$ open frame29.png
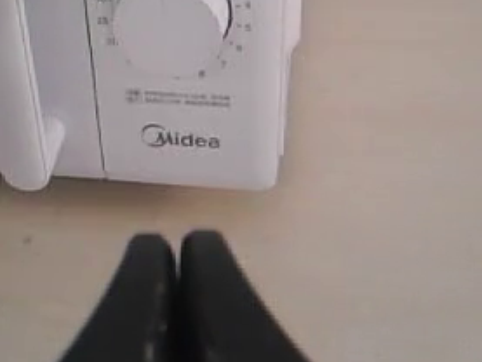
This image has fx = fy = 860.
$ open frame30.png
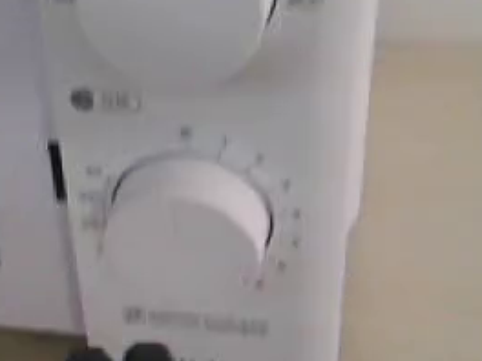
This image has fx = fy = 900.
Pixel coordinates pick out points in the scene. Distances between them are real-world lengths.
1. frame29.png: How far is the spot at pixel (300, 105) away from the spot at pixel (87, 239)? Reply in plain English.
The direct distance between the spot at pixel (300, 105) and the spot at pixel (87, 239) works out to 15.2 cm.
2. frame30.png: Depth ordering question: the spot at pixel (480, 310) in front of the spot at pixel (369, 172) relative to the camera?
Yes
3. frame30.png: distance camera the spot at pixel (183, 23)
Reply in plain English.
The distance between the lens and the spot at pixel (183, 23) is 20.4 cm.
